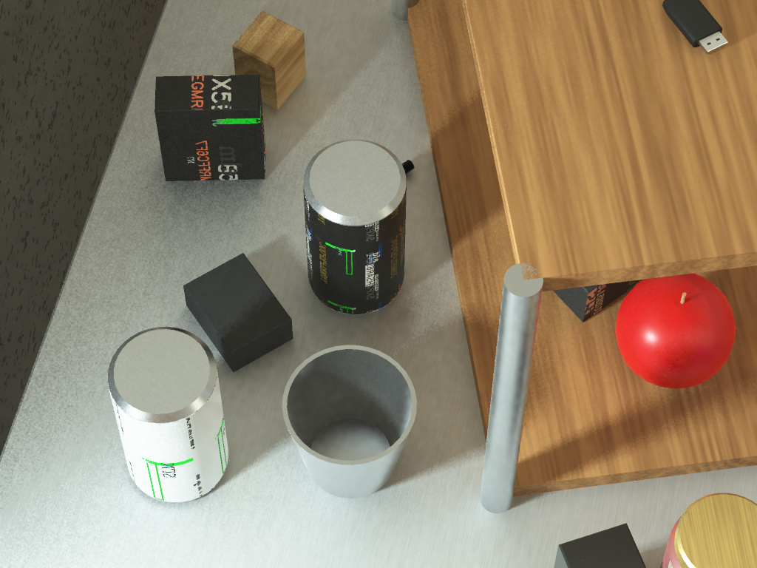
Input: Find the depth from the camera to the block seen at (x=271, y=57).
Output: Approx. 144 cm.
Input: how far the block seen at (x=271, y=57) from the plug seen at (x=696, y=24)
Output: Approx. 38 cm.
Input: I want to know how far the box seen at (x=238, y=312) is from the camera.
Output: Approx. 136 cm.
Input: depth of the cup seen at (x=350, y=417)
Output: Approx. 135 cm.
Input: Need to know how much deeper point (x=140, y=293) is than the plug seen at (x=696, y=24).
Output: Approx. 24 cm.
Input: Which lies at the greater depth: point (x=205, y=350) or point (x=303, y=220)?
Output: Point (x=303, y=220).
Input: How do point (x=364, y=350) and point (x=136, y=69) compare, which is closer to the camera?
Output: Point (x=364, y=350).
